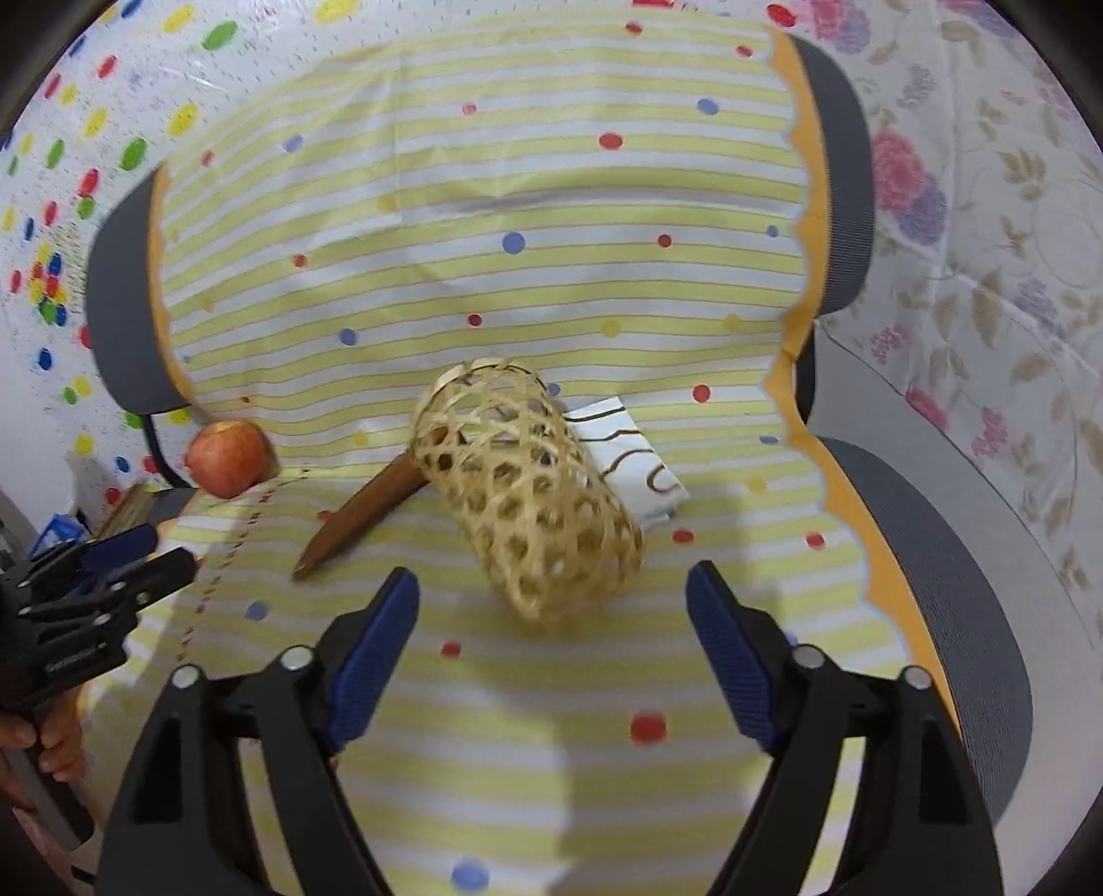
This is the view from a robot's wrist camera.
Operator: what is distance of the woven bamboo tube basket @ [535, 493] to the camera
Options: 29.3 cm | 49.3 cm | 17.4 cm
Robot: 17.4 cm
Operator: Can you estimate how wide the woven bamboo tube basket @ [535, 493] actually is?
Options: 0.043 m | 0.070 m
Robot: 0.070 m
